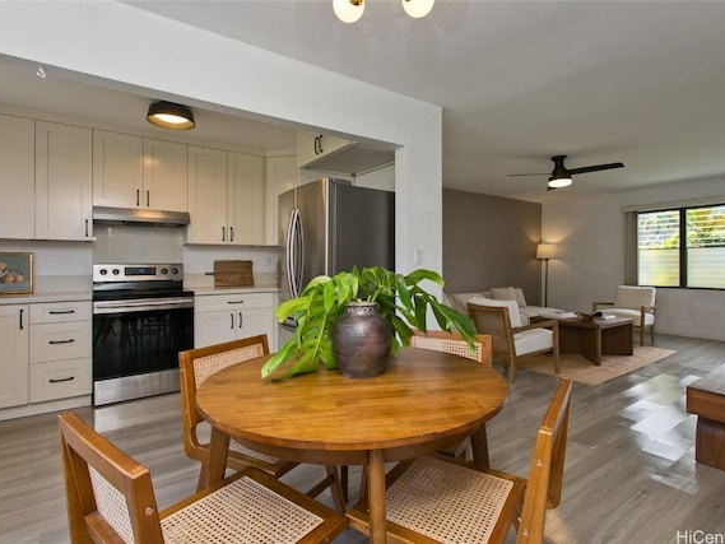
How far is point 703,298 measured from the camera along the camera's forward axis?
5784 mm

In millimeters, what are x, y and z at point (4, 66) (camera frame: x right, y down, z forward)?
(-2262, -1298, 2514)

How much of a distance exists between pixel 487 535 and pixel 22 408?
11.5ft

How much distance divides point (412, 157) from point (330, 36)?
41.1 inches

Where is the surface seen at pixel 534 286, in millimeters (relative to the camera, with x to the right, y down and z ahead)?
(3493, 283, 7742)

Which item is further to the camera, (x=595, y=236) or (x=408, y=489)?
(x=595, y=236)

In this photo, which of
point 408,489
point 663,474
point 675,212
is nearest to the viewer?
point 408,489

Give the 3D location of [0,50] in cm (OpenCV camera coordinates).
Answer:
(-151, -93, 166)

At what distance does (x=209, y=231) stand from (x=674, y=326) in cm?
702

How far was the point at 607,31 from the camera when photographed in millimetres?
2045

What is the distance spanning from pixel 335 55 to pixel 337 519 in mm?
2350

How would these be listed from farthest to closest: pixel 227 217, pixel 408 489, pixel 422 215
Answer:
1. pixel 227 217
2. pixel 422 215
3. pixel 408 489

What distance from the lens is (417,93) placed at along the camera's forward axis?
2.82 metres

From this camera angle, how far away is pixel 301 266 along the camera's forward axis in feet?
10.8

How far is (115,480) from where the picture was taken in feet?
2.23

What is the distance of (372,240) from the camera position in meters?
3.16

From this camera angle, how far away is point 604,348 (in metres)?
4.80

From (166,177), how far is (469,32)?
9.90ft

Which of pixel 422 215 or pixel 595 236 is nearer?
pixel 422 215

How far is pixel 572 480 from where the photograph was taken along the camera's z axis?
2006 mm

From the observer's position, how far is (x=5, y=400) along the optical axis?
2875mm

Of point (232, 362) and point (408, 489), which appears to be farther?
point (232, 362)

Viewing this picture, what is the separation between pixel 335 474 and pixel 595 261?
23.1 ft
